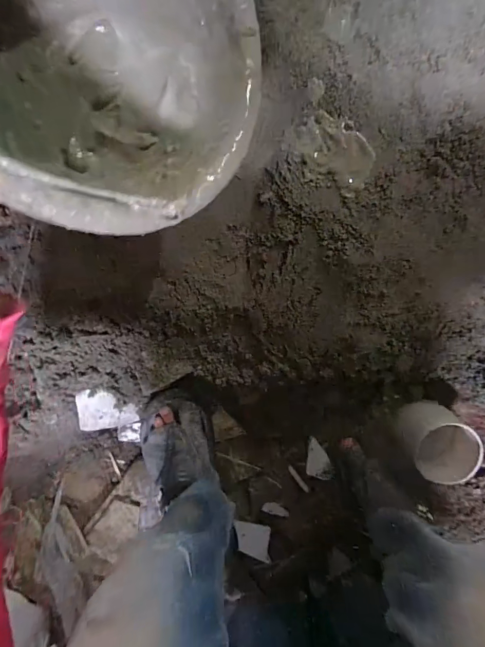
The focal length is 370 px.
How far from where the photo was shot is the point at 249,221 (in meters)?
0.445

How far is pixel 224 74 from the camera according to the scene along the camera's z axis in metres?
0.299

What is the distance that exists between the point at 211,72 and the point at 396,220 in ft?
0.879

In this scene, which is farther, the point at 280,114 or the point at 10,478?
the point at 10,478

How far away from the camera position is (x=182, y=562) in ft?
0.989

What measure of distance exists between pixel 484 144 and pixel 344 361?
0.999 ft

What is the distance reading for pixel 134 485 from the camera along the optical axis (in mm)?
586

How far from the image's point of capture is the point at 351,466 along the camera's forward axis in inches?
22.07

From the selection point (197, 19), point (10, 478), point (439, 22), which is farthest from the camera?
point (10, 478)

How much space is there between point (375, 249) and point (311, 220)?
8.7 centimetres

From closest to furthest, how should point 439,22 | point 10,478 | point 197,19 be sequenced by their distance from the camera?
point 197,19 → point 439,22 → point 10,478

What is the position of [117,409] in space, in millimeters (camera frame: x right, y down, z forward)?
(-184, 126, 541)

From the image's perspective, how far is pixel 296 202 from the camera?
1.453ft

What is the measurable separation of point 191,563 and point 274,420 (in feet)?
0.935

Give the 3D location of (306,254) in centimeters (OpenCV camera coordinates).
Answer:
(7.9, -8.6, 45.5)

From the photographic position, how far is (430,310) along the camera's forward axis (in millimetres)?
457

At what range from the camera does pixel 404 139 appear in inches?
16.86

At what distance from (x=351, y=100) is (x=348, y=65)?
0.122 feet

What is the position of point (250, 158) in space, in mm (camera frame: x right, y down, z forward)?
(9, -193, 428)

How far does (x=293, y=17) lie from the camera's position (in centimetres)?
41.3

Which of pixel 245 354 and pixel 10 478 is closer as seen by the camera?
pixel 245 354

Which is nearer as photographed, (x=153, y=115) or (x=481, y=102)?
(x=153, y=115)

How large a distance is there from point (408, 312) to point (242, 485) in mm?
368
